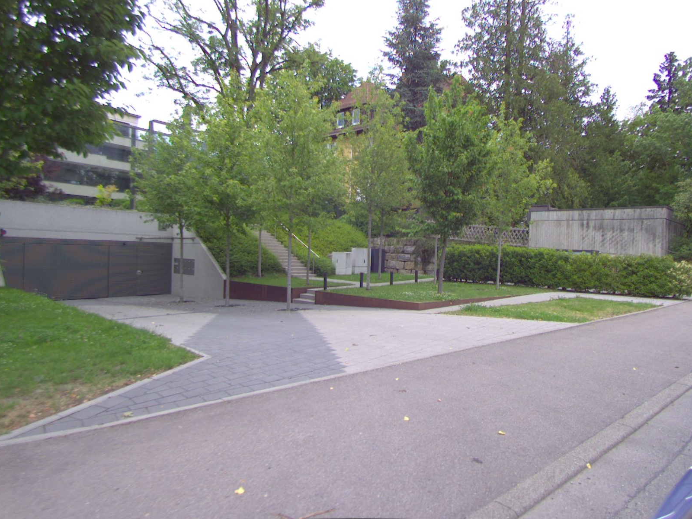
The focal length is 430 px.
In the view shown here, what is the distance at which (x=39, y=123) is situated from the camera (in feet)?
15.1

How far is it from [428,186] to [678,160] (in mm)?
37504

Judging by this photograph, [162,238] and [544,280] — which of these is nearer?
[544,280]

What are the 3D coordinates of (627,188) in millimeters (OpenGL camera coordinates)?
(25467, 6143, -37996)

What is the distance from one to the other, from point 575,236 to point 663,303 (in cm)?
797

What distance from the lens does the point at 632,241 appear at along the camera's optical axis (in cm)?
1855

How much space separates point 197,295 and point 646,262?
58.7 feet

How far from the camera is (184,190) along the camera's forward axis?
1506 centimetres

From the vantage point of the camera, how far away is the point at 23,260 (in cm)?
1661

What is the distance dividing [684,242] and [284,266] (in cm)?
1781

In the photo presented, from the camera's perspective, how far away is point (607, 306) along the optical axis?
11441 mm

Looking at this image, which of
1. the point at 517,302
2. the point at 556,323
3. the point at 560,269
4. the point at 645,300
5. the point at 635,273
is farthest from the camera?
the point at 560,269

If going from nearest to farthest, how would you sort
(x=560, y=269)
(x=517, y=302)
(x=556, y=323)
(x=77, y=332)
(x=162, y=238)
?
1. (x=77, y=332)
2. (x=556, y=323)
3. (x=517, y=302)
4. (x=560, y=269)
5. (x=162, y=238)

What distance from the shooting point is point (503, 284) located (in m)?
17.8

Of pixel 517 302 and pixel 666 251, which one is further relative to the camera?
pixel 666 251

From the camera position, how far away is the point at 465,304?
12.2 metres

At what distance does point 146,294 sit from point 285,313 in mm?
12277

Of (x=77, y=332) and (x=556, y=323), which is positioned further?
(x=556, y=323)

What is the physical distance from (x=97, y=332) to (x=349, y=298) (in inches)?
311

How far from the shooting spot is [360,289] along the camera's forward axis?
562 inches

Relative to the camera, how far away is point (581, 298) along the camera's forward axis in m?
13.5

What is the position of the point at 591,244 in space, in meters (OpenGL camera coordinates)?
(11.47, 0.68, -19.65)

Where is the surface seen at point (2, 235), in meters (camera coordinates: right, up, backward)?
(-12.55, 0.87, -16.08)
